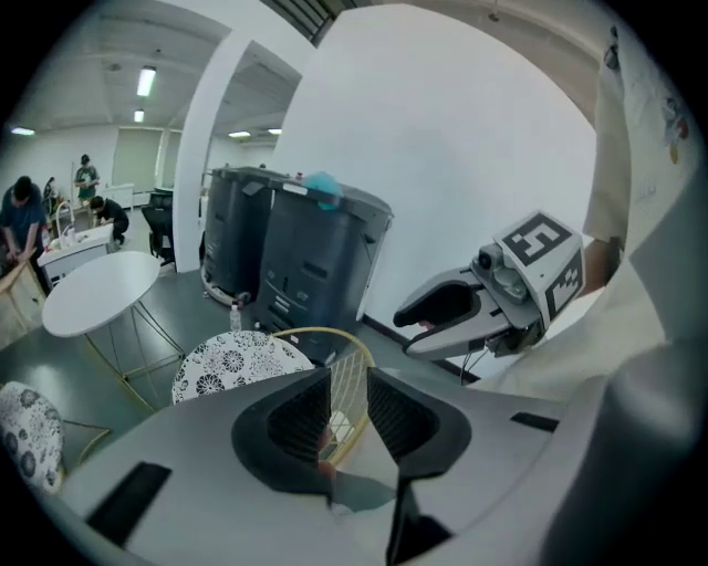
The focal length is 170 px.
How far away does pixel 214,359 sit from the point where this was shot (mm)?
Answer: 409
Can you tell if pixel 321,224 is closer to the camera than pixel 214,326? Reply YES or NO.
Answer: YES
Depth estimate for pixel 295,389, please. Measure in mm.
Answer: 65
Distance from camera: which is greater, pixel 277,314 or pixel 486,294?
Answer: pixel 277,314
